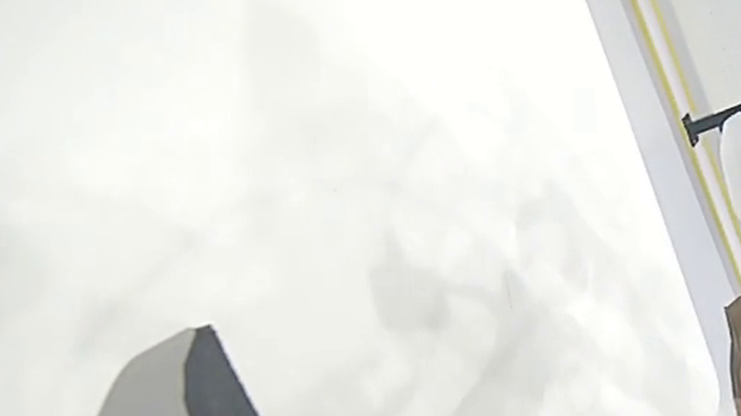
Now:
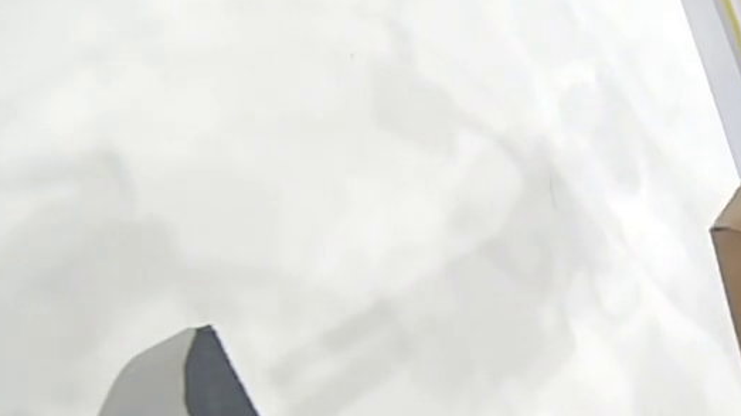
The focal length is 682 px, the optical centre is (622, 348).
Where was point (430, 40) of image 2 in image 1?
[399, 159]
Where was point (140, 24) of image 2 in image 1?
[152, 167]
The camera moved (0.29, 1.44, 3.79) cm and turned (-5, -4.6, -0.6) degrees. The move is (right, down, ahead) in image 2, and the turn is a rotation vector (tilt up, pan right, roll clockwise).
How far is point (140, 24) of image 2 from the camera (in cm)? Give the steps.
Match in image 1: (152, 167)
Lens distortion: too large to triangulate
Estimated depth ≈ 20.2 cm
